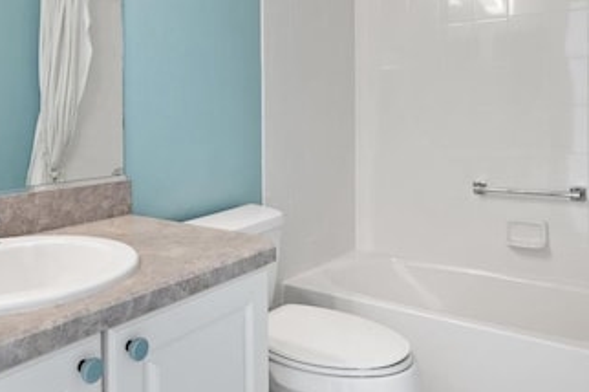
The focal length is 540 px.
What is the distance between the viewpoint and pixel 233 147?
1963 mm

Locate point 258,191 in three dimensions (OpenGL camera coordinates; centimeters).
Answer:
(-15, 2, -211)

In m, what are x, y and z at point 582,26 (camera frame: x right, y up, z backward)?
(1.15, 0.69, -2.22)

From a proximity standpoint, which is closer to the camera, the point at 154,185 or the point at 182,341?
the point at 182,341

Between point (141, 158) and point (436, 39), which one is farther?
point (436, 39)

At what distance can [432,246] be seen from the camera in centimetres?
266

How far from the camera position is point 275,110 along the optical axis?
2.17 metres

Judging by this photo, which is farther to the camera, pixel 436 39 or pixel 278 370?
pixel 436 39

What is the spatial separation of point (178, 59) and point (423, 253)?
1568 millimetres

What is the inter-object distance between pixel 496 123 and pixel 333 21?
86 centimetres

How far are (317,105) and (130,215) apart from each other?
46.0 inches

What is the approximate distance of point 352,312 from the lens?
216 centimetres

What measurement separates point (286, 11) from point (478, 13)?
88 centimetres

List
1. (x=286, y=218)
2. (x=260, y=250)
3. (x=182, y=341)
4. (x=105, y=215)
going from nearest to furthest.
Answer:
(x=182, y=341) < (x=260, y=250) < (x=105, y=215) < (x=286, y=218)

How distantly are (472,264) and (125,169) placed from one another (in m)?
1.69

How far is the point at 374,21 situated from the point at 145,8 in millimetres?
1436

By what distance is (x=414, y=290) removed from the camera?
2609mm

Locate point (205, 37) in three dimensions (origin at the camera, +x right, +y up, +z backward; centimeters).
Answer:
(-31, 54, -178)

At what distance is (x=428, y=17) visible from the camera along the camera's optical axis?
8.25 feet

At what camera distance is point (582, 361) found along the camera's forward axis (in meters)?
1.83

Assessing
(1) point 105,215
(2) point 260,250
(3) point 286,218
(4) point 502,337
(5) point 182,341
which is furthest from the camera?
(3) point 286,218

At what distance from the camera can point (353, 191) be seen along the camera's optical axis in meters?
2.79

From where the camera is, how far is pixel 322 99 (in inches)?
98.0
